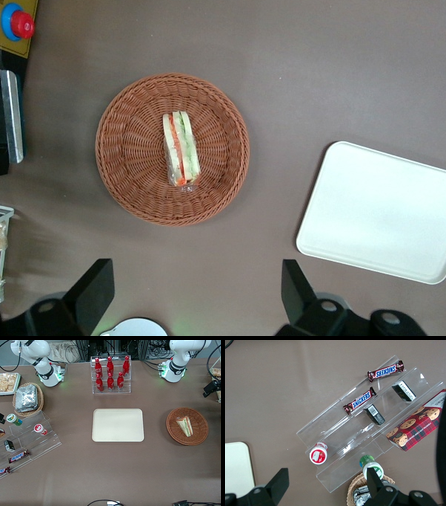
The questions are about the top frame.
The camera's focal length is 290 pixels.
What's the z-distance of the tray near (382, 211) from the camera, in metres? approx. 0.643 metres
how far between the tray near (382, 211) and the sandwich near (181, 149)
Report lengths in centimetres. approx. 47.2 centimetres
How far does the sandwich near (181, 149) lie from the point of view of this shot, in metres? approx. 0.509 metres
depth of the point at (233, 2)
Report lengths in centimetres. approx. 55.4 centimetres
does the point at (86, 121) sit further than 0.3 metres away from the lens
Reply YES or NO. YES
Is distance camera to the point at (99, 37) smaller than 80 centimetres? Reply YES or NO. YES
